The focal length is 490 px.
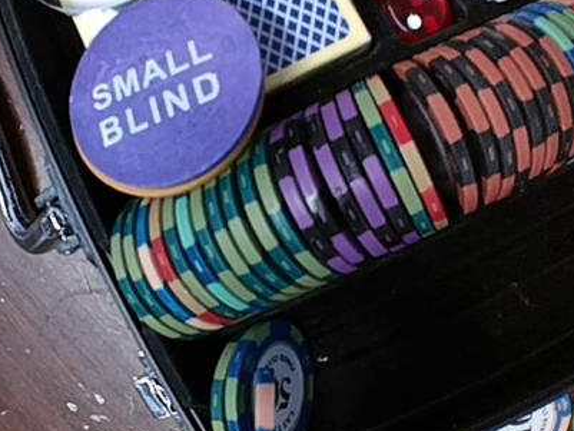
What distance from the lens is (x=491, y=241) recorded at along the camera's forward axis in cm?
13.3

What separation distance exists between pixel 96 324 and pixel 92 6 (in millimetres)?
101

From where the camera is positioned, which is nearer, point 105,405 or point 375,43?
point 375,43

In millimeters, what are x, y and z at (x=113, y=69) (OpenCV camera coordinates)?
(-39, -34, 103)

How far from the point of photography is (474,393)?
0.12 meters

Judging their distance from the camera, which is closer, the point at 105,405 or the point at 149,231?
the point at 149,231

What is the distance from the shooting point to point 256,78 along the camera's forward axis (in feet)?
0.32

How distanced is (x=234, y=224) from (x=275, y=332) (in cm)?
3.9

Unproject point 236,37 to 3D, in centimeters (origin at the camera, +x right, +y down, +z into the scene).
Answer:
(-1.0, -3.8, 9.8)

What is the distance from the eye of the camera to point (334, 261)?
10.3 centimetres

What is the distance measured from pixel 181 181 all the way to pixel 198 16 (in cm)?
3.7

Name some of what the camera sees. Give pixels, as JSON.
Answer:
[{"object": "green chip", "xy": [281, 378]}]

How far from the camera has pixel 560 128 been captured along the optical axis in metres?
0.09

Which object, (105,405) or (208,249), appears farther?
(105,405)

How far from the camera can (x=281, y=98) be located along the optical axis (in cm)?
11.5

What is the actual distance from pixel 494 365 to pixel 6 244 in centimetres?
16.3

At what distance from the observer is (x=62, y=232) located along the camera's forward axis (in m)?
0.12

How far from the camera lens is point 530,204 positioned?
0.427ft
